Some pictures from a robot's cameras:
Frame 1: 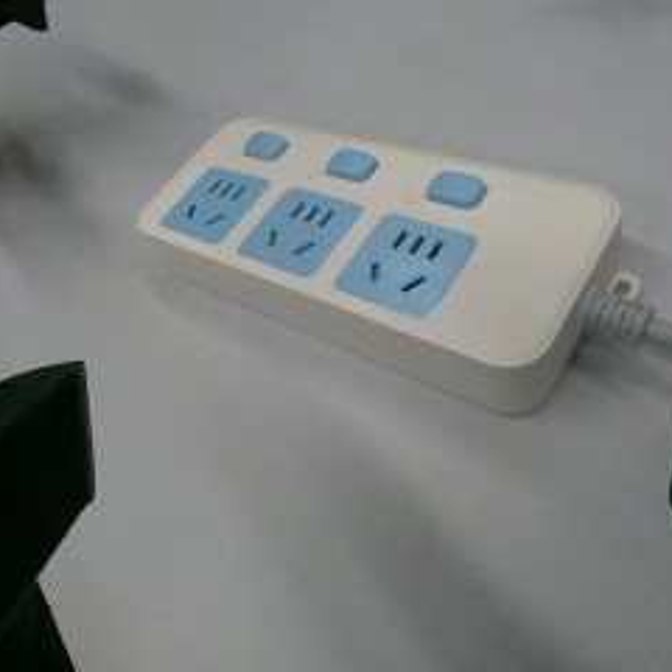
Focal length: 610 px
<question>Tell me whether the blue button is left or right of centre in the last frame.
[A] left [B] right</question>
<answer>B</answer>
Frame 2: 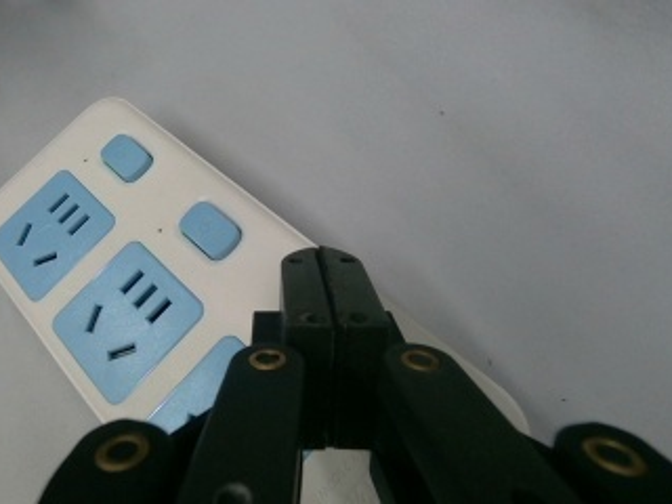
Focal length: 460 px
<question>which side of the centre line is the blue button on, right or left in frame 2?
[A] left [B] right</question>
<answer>A</answer>
